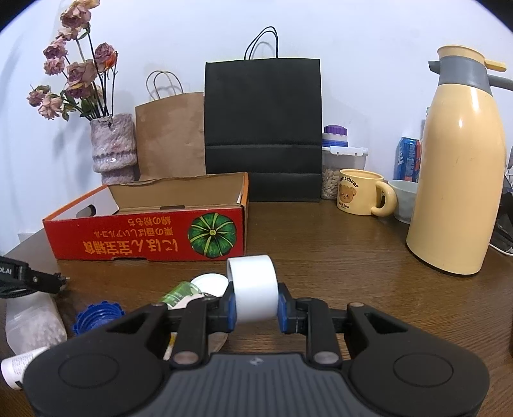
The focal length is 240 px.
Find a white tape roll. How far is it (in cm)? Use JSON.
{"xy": [252, 274], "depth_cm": 12.8}
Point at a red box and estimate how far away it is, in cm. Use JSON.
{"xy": [195, 217], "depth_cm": 27.3}
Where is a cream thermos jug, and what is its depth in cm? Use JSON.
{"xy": [455, 173], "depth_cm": 21.2}
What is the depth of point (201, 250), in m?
0.293
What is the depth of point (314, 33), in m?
0.455
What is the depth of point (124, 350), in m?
0.053
